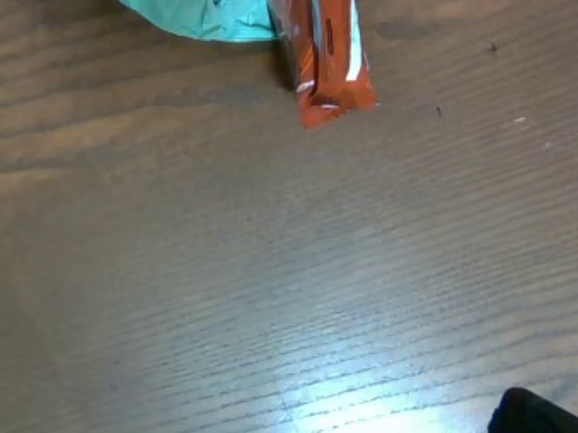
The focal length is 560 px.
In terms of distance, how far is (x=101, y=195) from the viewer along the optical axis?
0.863 ft

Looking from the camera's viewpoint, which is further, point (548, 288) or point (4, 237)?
point (548, 288)

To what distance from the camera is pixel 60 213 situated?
26.2cm

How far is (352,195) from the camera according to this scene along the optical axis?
0.894 feet

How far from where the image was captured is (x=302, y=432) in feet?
0.908

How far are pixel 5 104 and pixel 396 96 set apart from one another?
0.189m

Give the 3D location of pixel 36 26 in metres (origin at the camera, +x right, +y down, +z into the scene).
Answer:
(-0.123, -0.093, 0.257)

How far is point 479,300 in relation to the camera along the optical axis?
11.01 inches

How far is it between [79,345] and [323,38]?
18.5 cm

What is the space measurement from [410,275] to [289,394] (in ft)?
0.274

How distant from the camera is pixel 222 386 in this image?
0.894ft

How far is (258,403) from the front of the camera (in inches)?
10.80

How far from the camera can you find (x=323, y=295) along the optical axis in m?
0.274

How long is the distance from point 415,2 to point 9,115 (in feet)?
0.664

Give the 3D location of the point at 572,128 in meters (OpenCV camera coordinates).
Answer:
(0.132, -0.041, 0.278)

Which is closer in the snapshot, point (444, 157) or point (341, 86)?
point (341, 86)

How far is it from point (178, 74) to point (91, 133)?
51 millimetres

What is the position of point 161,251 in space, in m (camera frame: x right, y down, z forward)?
(-0.063, 0.017, 0.267)

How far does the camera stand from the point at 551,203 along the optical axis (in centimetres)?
28.0

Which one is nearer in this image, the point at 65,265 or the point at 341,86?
the point at 341,86

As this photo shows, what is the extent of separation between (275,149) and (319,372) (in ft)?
0.366
